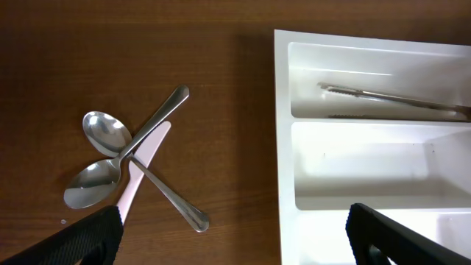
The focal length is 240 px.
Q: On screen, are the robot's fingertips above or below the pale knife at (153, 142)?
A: below
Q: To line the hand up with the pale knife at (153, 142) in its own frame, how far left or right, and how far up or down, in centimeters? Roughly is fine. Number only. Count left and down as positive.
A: 10, 7
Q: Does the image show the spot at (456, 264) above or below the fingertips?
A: below
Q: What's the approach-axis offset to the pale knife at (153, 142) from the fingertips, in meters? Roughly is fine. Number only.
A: 0.19
